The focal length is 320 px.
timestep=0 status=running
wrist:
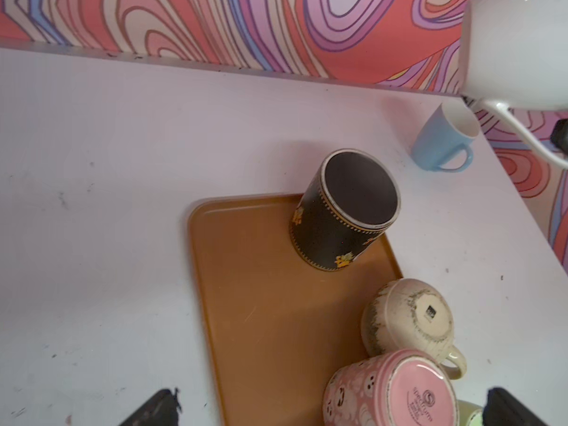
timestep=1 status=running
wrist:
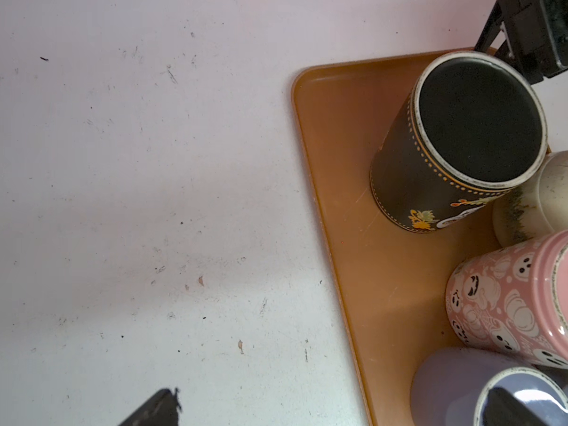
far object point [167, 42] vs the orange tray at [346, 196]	point [167, 42]
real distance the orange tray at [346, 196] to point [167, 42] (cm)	24.1
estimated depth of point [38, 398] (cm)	26.5
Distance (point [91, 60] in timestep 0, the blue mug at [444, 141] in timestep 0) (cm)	52.8
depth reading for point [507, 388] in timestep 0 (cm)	40.1
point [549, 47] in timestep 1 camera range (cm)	19.7
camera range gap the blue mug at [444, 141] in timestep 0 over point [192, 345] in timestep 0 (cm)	17.4
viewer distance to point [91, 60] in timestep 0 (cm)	47.2
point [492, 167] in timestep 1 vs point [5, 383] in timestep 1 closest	point [492, 167] in timestep 1
